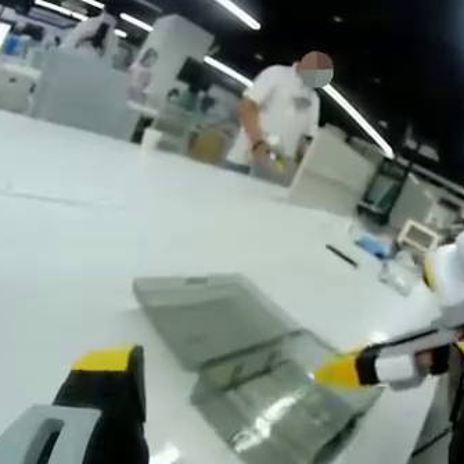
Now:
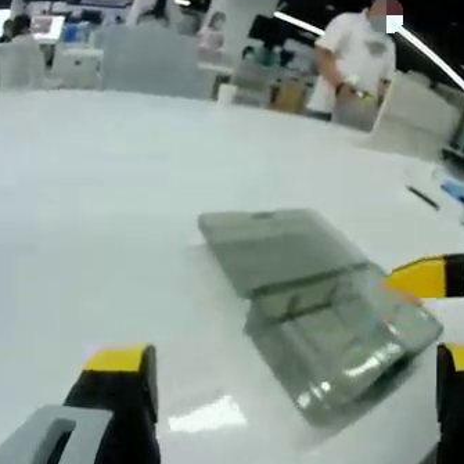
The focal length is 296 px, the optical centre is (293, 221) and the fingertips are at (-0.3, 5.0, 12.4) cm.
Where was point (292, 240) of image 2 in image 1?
[227, 306]
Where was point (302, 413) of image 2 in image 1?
out of view
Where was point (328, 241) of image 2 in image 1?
[262, 310]
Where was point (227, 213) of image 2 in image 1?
[161, 278]
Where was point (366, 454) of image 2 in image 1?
out of view
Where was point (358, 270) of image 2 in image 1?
[293, 338]
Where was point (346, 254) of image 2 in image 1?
[281, 323]
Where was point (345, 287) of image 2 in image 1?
[283, 354]
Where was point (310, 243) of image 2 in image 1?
[245, 310]
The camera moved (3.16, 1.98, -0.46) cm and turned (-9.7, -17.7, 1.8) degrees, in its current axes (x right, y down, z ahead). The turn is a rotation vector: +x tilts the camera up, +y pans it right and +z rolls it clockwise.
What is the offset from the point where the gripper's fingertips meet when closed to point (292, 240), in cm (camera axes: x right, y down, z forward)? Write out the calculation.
Same point in image 1: (227, 306)
Lens distortion: too large to triangulate
Depth by eye ≈ 37.0 cm
Right of the camera = (x − centre x) × depth / focal length = (292 − 293) × 37.0 / 296 = -0.1 cm
Down from the camera = (y − centre y) × depth / focal length = (240 − 221) × 37.0 / 296 = 2.4 cm
From the fingertips = (right, down, depth) − fingertips = (-0.1, 2.4, 37.0) − (-0.3, 5.0, 12.4) = (0.2, -2.6, 24.6) cm
Between the fingers? no
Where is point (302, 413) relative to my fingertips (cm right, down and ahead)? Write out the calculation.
Same point in image 1: out of view, so can't triangulate
Depth by eye ≈ 19.5 cm
Right of the camera ≈ 0.7 cm
Down from the camera ≈ 15.0 cm
From the fingertips = (right, down, depth) − fingertips = (0.7, 15.0, 19.5) − (-0.3, 5.0, 12.4) = (1.0, 10.0, 7.1) cm
Between the fingers? no
